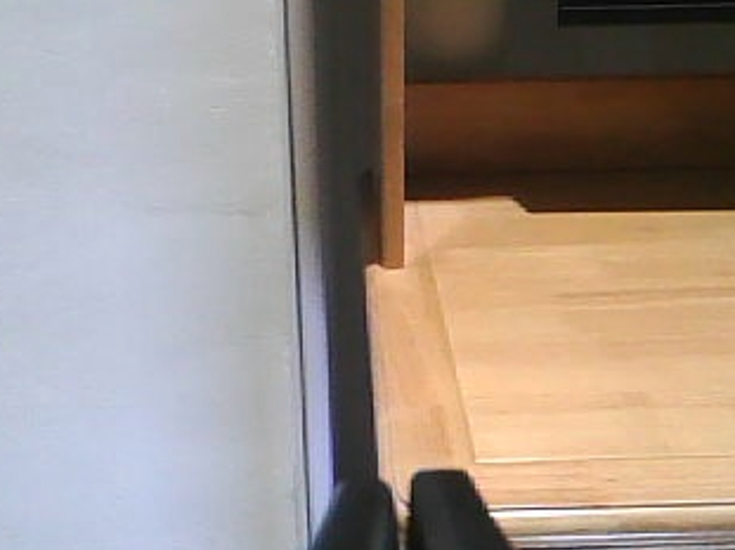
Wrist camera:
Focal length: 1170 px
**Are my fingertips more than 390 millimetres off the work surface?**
No

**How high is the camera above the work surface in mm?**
306 millimetres

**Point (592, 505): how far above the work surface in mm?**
0 millimetres

